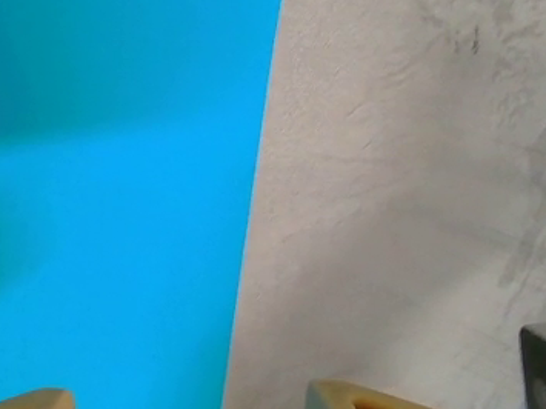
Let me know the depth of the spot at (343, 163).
About 19.5 cm
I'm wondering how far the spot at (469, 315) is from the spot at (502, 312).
About 7.4 cm
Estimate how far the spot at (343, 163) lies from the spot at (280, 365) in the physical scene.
About 7.1 cm
